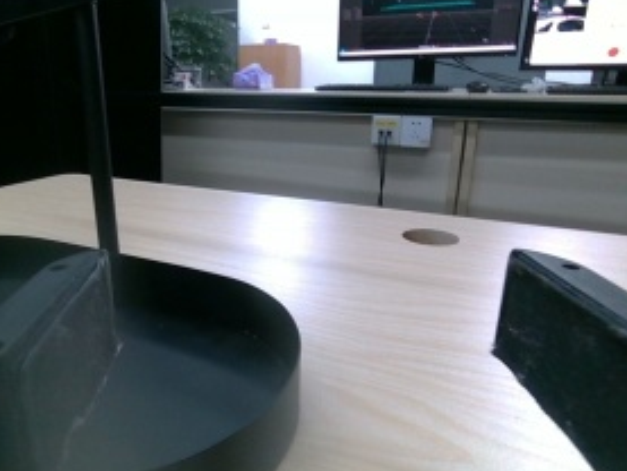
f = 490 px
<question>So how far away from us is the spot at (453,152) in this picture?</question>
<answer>4.7 ft</answer>
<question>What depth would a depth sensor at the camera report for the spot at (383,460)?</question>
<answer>0.6 ft</answer>
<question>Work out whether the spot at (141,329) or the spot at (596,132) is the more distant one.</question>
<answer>the spot at (596,132)</answer>
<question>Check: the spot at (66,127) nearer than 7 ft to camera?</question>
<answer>yes</answer>
